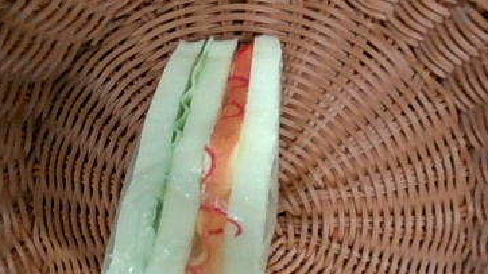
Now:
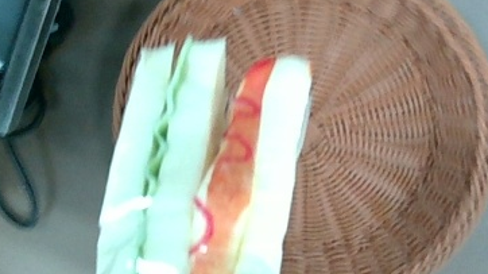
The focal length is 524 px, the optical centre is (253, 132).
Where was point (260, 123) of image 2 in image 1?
moved
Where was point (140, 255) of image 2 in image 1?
moved
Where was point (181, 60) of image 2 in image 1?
moved
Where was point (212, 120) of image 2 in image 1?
moved
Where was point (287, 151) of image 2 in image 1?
moved
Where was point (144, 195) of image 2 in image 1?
moved
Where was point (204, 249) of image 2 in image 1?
moved
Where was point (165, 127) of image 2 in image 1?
moved
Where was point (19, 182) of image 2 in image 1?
out of view
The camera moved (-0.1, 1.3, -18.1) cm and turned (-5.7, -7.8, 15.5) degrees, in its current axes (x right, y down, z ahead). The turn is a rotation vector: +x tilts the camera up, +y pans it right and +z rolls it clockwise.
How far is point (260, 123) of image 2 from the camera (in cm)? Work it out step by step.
Match in image 1: it moved, so can't triangulate
Estimated depth ~ 13.1 cm
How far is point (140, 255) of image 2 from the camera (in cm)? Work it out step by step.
Match in image 1: it moved, so can't triangulate
Estimated depth ~ 11.4 cm
